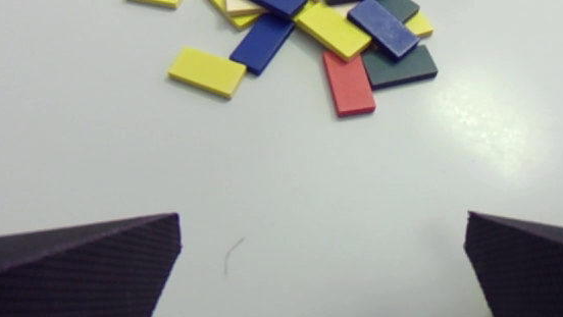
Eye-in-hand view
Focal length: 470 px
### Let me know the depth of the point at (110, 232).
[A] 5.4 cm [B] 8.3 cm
[B]

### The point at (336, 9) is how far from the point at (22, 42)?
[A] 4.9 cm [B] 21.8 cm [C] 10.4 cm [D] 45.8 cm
[B]

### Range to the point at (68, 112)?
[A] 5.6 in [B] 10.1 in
[B]

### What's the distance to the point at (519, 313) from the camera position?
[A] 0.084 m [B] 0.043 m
[A]

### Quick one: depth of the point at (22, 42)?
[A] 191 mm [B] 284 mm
[B]

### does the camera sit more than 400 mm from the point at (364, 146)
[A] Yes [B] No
[B]

